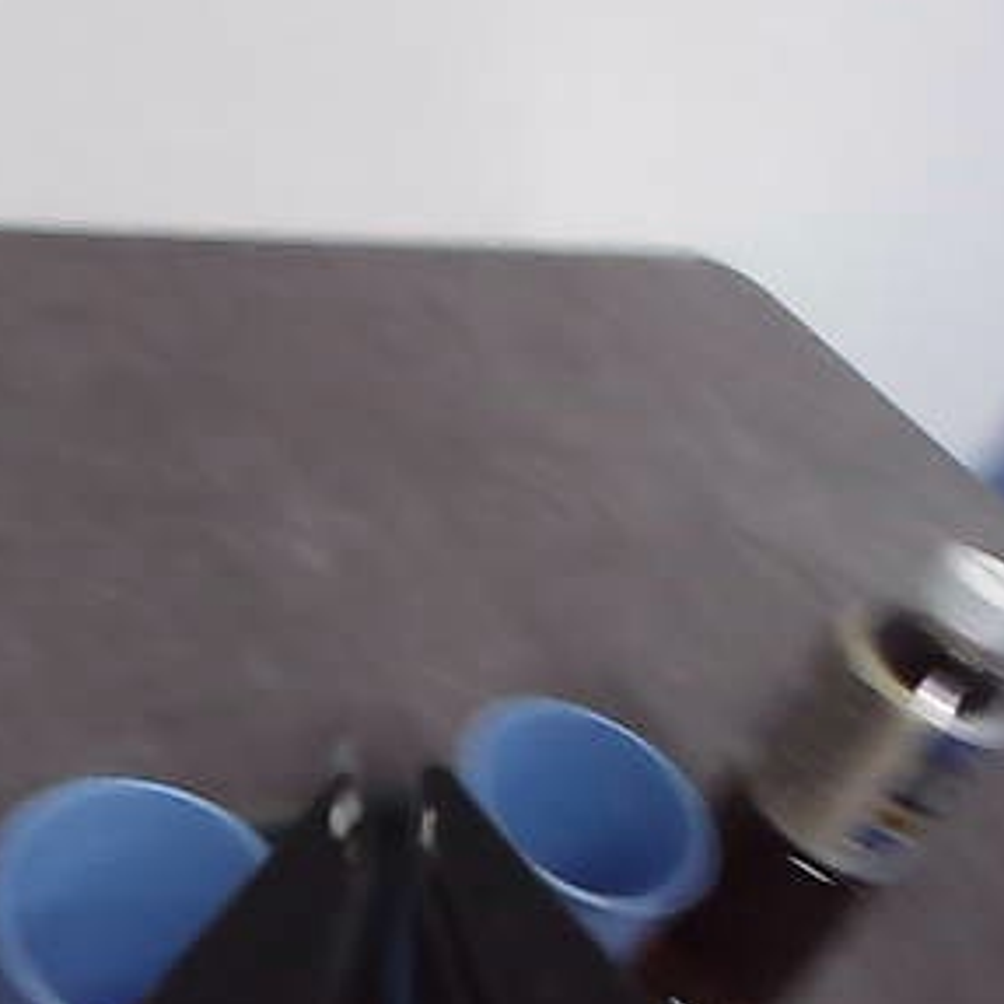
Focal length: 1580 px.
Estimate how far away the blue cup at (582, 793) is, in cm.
50.0
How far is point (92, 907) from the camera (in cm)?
44.9
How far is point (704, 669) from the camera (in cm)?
79.5
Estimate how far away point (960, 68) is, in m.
1.283
